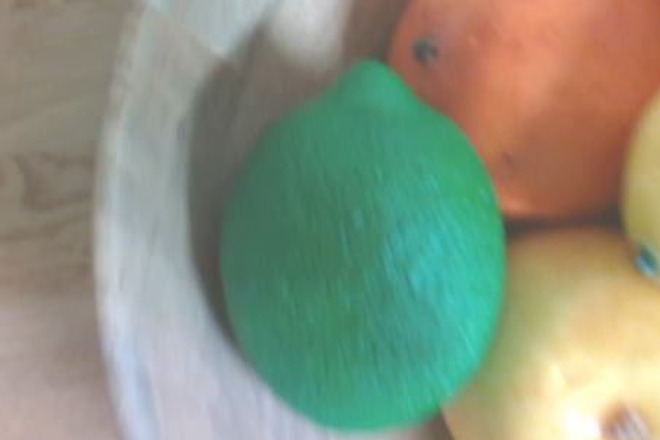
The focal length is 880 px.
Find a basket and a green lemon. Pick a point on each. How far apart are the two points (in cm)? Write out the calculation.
Basket: pixel (158, 226), depth ≈ 20.3 cm
Green lemon: pixel (363, 248), depth ≈ 19.2 cm
Gap across the image ≈ 4.6 cm
Depth gap = 20.3 - 19.2 = 1.1 cm
Straight-line distance = sqrt(gap across the image^2 + depth gap^2) = sqrt(4.6^2 + 1.1^2) = 4.7 cm
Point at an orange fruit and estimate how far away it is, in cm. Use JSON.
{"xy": [547, 67], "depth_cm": 21.2}
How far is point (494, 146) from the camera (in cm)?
21.7
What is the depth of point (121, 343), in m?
0.187
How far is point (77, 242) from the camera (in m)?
0.305
